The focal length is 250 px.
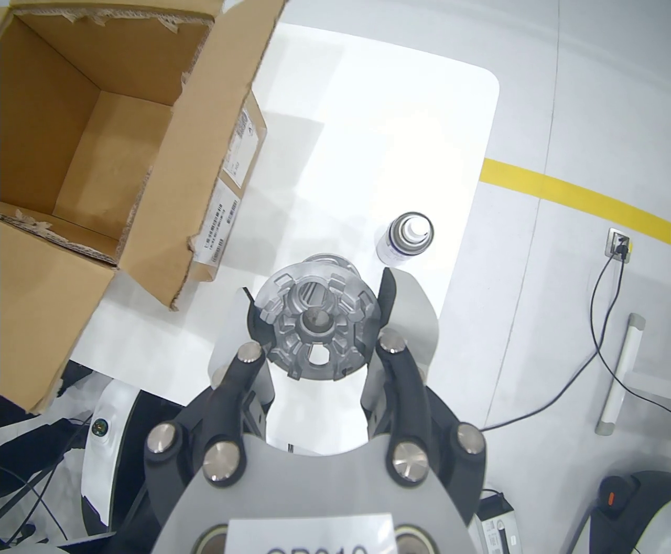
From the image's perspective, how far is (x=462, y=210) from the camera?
346 millimetres

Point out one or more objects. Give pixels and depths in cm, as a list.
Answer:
- white spray can [406,238]: 24.8 cm

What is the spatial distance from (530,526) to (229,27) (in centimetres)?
149.2

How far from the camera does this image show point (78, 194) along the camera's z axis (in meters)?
0.374

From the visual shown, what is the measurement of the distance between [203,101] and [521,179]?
117.8 centimetres

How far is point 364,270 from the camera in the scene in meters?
0.356

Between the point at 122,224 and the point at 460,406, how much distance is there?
1.061 m

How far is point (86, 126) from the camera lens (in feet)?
1.229

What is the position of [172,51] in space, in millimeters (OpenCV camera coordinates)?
(-159, -245, 238)

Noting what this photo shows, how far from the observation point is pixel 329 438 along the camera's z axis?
0.357m

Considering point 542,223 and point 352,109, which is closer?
point 352,109

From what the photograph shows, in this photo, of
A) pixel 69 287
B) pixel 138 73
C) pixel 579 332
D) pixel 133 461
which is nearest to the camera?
pixel 69 287

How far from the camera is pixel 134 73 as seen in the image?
11.65 inches

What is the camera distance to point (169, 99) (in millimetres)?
345

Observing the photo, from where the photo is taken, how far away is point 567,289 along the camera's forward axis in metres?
0.900

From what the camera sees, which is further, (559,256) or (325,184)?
(559,256)

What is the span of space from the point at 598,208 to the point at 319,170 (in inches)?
49.45

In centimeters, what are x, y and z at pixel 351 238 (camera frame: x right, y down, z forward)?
(3.4, -6.3, 35.6)
